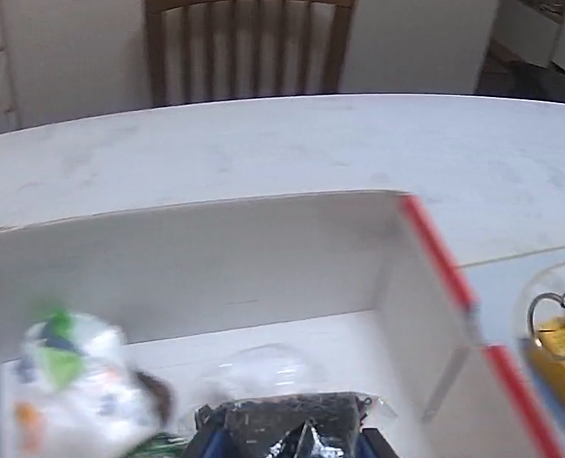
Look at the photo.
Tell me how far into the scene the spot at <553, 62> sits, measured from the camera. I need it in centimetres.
255.2 cm
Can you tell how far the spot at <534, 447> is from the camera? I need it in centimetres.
21.2 cm
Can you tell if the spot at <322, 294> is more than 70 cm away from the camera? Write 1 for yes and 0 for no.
0
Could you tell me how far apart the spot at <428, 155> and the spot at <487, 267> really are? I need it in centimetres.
16.9 cm
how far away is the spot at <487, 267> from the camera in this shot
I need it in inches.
17.6 in
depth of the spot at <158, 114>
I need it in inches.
23.1 in
